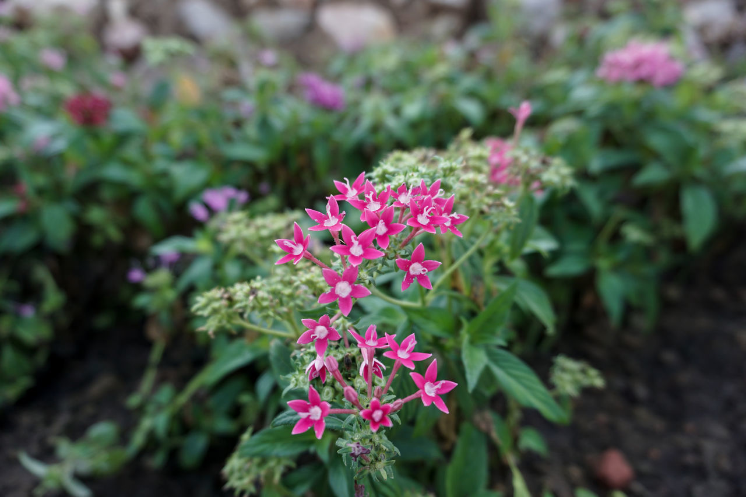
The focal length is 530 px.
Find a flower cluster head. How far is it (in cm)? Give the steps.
Pixel: (641, 64)
Edges: (601, 64), (683, 66)
Size in pixels = √((683 - 601)² + (66 - 64)²) = 82 px
Actual size ≈ 6.1 cm
Distance = focal length × actual size / size in pixels = 530 × 6.1 / 82 = 39.4 cm
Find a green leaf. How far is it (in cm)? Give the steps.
Pixel: (523, 384)
Edges: (487, 350), (564, 422)
Size in pixels = √((564 - 487)² + (422 - 350)²) = 105 px
Actual size ≈ 4.5 cm
Distance = focal length × actual size / size in pixels = 530 × 4.5 / 105 = 22.7 cm
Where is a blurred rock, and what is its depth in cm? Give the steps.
Pixel: (281, 23)
Edges: (252, 21), (310, 23)
Size in pixels = √((310 - 252)² + (23 - 21)²) = 58 px
Actual size ≈ 8.9 cm
Distance = focal length × actual size / size in pixels = 530 × 8.9 / 58 = 81.3 cm
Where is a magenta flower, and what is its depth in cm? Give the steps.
Pixel: (310, 413)
Edges: (311, 387), (316, 437)
Size in pixels = √((316 - 311)² + (437 - 387)²) = 50 px
Actual size ≈ 1.6 cm
Distance = focal length × actual size / size in pixels = 530 × 1.6 / 50 = 17.0 cm
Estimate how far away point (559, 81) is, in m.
0.450
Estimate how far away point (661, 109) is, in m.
0.409
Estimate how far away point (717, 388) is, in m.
0.385
